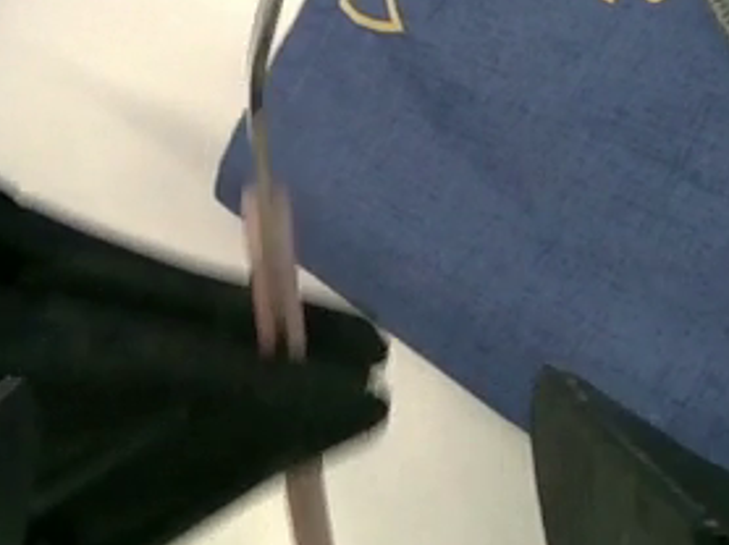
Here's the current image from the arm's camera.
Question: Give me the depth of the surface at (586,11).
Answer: Close to 13.3 in.

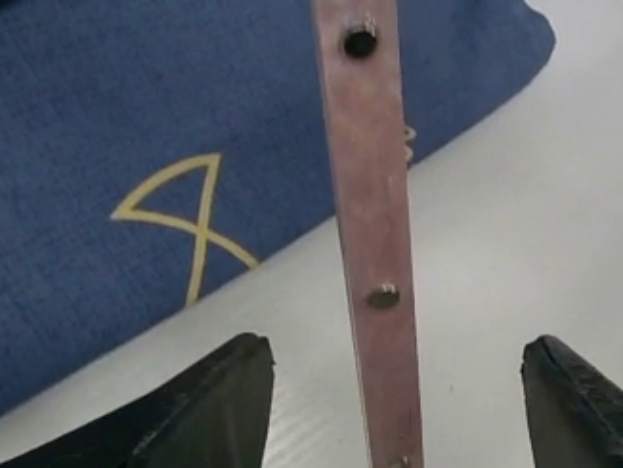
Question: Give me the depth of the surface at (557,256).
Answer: Close to 15.3 in.

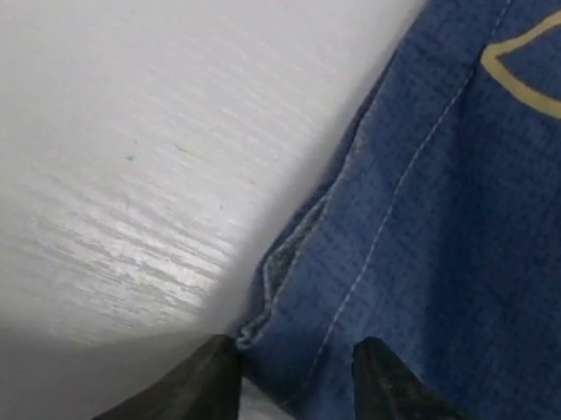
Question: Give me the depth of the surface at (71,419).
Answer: Close to 4.9 in.

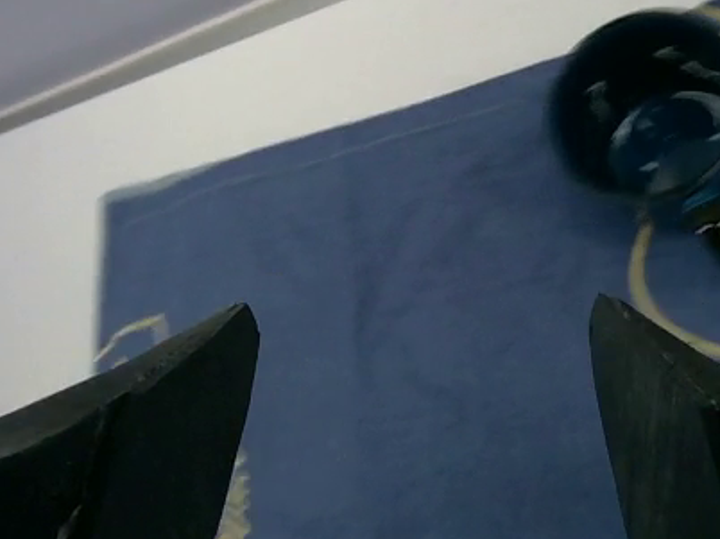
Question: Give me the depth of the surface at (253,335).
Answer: Close to 5.9 in.

